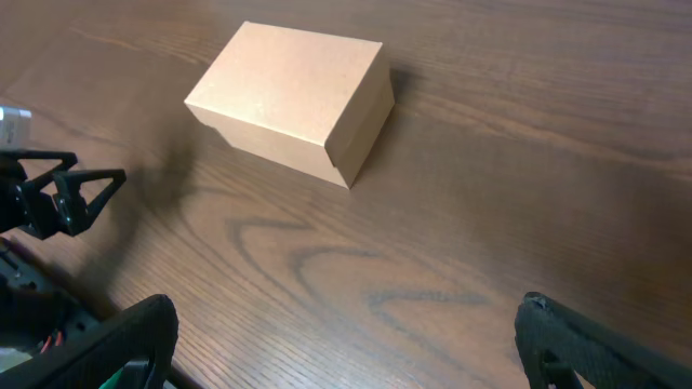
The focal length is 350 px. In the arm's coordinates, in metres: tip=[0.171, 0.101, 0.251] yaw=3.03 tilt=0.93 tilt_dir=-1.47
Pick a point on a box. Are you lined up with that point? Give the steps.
Box: at (292, 95)
Going straight down, the gripper lands at: (420, 358)
Error right in the image: about -0.098 m
Error up in the image: about 0.241 m
Image right, in the arm's axes = (cos(yaw), sin(yaw)) = (cos(3.03), sin(3.03)) = (-0.994, 0.111)
Image up, in the arm's axes = (-sin(yaw), cos(yaw)) = (-0.111, -0.994)
Move = error right * image right + error up * image up = -0.098 * (-0.994, 0.111) + 0.241 * (-0.111, -0.994) = (0.071, -0.250) m
New position = tip + move = (0.171, 0.101) + (0.071, -0.250) = (0.242, -0.149) m
Length of the move = sqrt(0.071^2 + (-0.250)^2) = 0.260 m
Lined up (within 0.02 m)? 0.260 >= 0.02, so no
